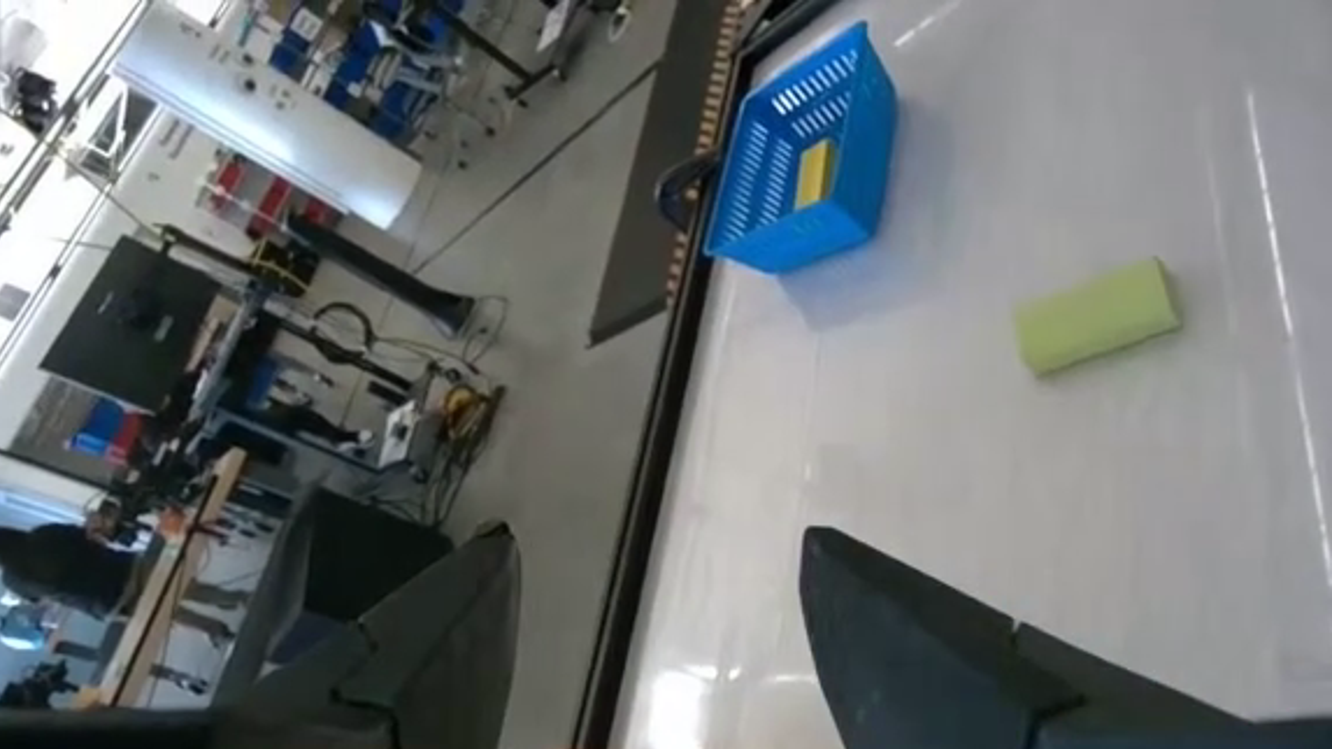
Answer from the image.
<question>Moving the yellow block at pixel (812, 170) so it sits at the green block at pixel (1112, 312): farther from the camera, or closer to the camera?</question>
<answer>closer</answer>
<question>Toward the green block at pixel (1112, 312), does the yellow block at pixel (812, 170) need to move up or down in the image?</question>
<answer>down</answer>
<question>Going by the photo, to move the yellow block at pixel (812, 170) to where the green block at pixel (1112, 312) is, would you go right or left?</question>
<answer>right</answer>
